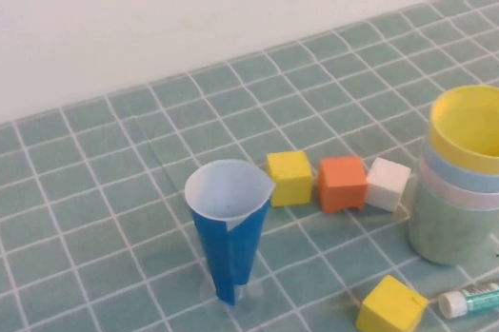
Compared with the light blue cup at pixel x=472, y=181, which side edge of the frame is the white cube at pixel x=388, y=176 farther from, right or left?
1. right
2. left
1
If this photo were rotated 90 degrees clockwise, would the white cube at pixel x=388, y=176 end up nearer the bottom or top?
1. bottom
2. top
1
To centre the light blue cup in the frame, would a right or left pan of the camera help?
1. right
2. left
1
